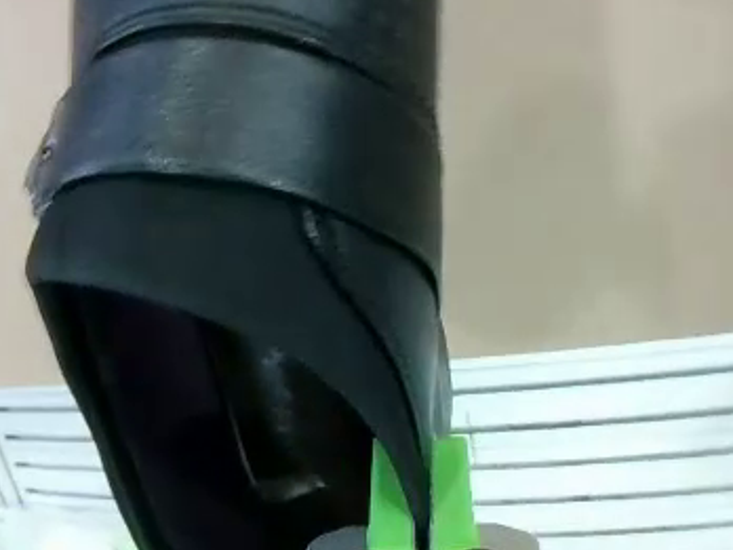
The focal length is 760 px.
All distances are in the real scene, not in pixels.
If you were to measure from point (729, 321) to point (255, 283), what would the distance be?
0.272 meters

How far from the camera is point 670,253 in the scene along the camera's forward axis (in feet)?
1.006

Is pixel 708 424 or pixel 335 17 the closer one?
pixel 335 17

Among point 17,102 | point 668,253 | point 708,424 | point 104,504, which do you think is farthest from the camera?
point 104,504

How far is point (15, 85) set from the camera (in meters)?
0.391

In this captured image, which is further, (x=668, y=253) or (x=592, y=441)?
(x=592, y=441)

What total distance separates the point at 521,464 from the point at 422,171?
1.432 feet

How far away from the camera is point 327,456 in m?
0.155

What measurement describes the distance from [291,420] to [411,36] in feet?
0.261

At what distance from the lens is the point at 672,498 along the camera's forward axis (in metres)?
0.484

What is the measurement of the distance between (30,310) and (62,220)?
374 millimetres

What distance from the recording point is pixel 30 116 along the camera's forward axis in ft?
1.291

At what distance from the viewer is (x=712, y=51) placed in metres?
0.275

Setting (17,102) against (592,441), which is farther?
(592,441)

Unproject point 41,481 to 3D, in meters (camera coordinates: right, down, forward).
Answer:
(-0.326, 0.204, 0.698)

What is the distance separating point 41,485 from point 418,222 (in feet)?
2.322

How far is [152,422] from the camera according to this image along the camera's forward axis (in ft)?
0.446

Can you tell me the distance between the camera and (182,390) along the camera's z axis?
0.142 meters

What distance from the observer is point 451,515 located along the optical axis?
0.119m

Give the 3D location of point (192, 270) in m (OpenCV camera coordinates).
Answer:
(-0.022, -0.001, 0.095)

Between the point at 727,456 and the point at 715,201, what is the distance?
0.248 meters

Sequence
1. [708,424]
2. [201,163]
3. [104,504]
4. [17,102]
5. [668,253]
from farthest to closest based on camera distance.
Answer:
[104,504] > [708,424] > [17,102] > [668,253] > [201,163]

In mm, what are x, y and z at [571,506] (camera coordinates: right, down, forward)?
(144, 165, 512)
